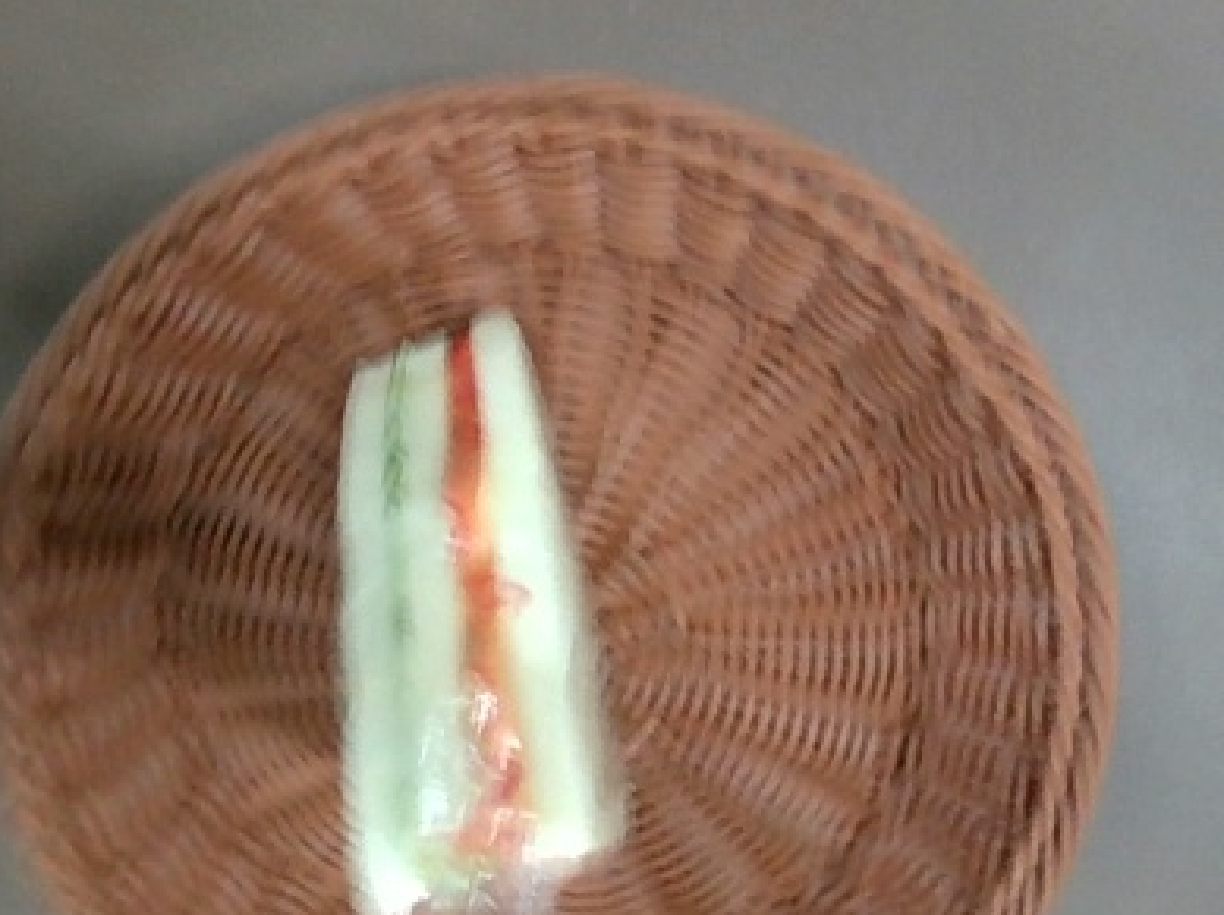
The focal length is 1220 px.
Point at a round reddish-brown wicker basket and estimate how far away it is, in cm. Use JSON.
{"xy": [885, 551], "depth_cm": 33.9}
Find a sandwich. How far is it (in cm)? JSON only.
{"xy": [470, 630], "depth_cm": 27.0}
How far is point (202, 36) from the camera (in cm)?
33.5
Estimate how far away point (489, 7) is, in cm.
33.3
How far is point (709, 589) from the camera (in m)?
0.342
